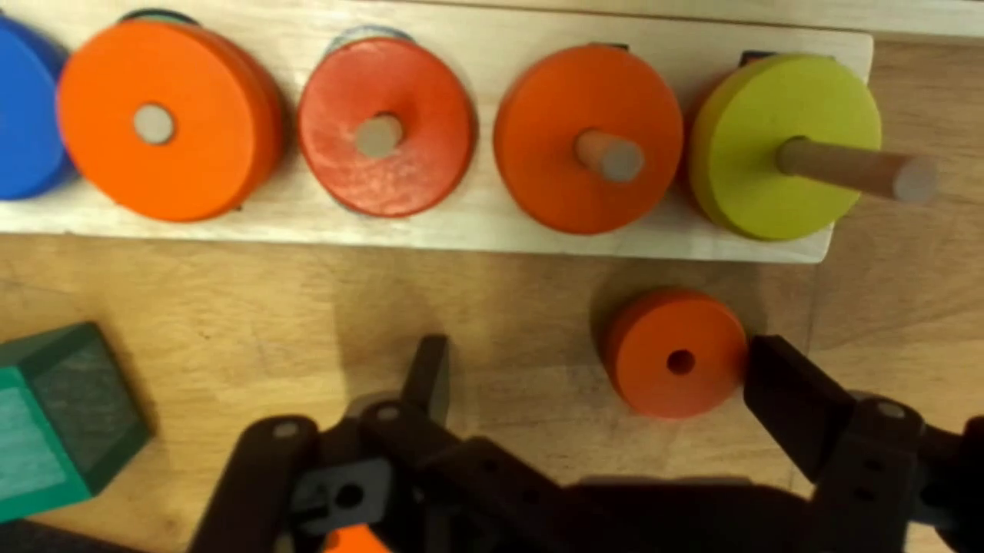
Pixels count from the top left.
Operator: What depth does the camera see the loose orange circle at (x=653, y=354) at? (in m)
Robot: It's roughly 0.148 m from the lens.
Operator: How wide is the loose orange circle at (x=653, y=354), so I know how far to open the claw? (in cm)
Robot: My estimate is 3.7 cm.
